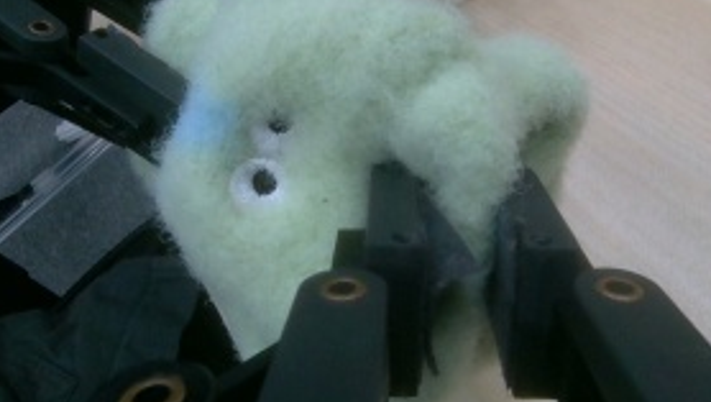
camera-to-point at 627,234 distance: 14.9 cm
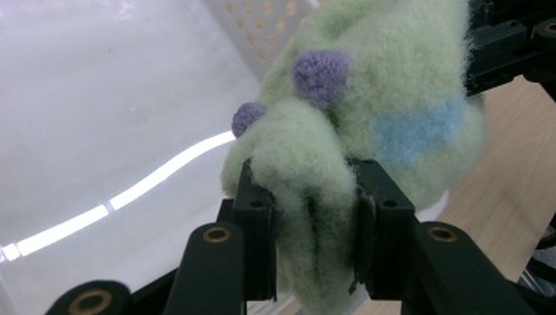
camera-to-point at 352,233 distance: 8.5 cm
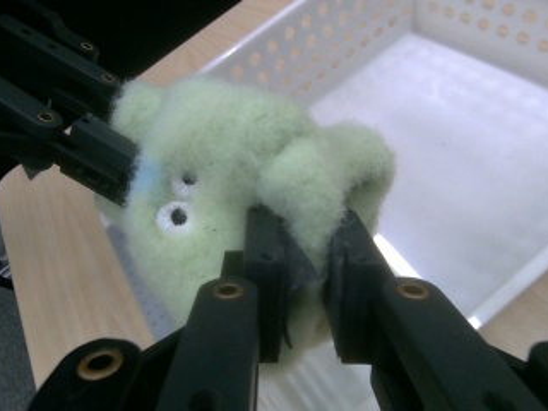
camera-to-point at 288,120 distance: 8.2 cm
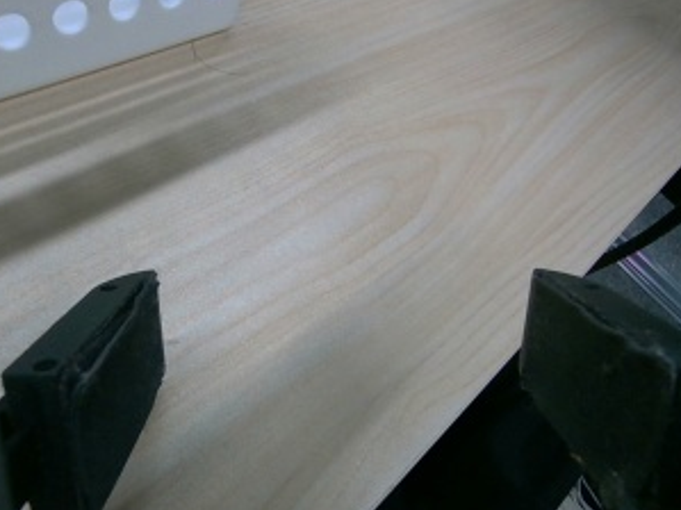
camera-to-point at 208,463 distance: 10.2 cm
